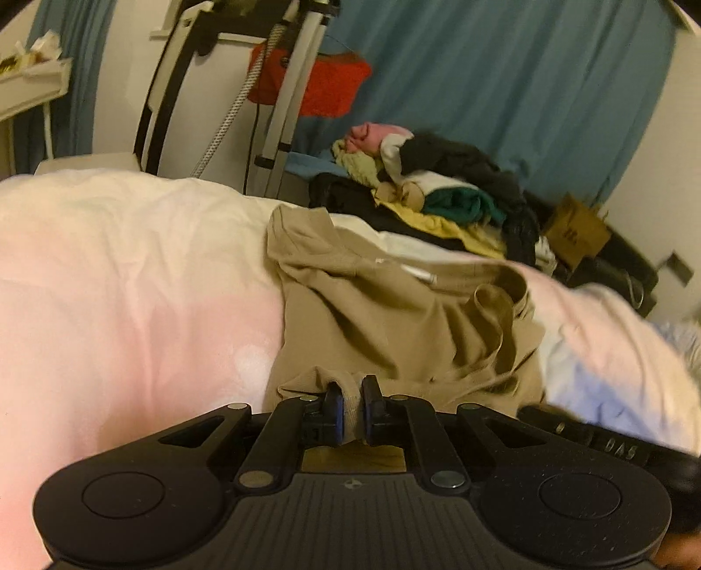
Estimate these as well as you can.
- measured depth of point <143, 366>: 155 millimetres.
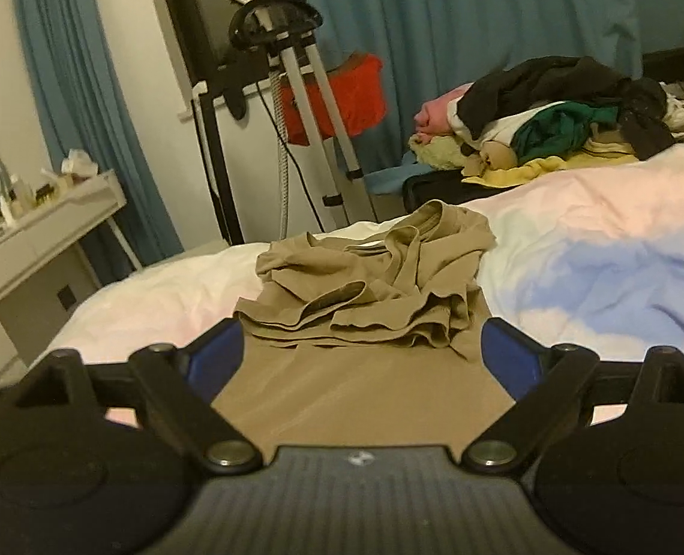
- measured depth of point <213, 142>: 1112 millimetres.
